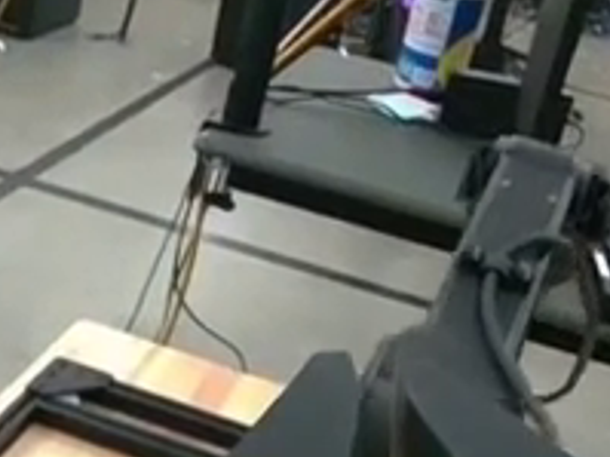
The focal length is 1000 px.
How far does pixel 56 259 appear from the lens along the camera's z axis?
9.321 ft

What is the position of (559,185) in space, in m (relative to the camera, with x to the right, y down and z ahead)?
(0.127, -0.021, 0.501)

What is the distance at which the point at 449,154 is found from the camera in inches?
50.55

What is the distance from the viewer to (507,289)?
17.34 inches

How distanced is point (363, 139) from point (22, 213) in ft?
6.637

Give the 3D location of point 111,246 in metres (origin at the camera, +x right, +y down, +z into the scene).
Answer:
(-0.579, 0.055, 2.964)

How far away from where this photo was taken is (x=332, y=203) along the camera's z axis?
1134 mm

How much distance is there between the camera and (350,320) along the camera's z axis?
2771mm

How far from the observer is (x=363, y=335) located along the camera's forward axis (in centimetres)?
269.9

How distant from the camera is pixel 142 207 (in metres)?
3.248

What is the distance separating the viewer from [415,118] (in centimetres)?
137.7

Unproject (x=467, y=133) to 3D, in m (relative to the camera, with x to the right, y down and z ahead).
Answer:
(0.222, -0.130, 1.371)

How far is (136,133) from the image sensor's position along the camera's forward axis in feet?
12.544
